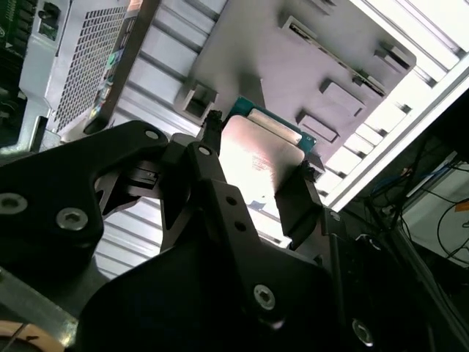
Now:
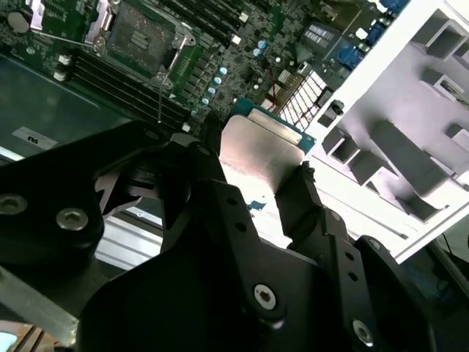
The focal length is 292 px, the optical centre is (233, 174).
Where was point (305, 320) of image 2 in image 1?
on the gripper
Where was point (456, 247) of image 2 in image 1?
[425, 239]
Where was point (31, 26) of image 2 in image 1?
out of view
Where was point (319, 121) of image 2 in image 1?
[38, 31]
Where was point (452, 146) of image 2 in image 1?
[330, 104]
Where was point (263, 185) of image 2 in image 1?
moved
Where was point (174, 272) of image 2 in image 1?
on the gripper
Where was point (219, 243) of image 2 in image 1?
on the gripper
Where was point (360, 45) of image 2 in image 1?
out of view
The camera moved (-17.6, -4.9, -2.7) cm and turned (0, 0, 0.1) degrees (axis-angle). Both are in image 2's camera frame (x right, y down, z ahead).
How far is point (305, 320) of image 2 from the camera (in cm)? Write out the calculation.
Same point in image 1: it moves with the camera, so can't triangulate
Estimated depth ≈ 6.8 cm
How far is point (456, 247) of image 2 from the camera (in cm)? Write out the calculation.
Same point in image 1: (425, 239)
Lens distortion: small
With the camera's turn undone = (425, 239) rotated by (0, 0, -0.1) degrees = (425, 239)
Disparity in x = 425 - 456 = -31 px
Pixels from centre = 425 - 233 = 192 px
Depth = (focal length · move right - pixels from centre · move ahead) / disparity = (292 · (-17.6) - 192 · (-2.7)) / (-31) = (-5139.2 - (-518.4)) / (-31) = -4620.8 / (-31) = 149.1 cm
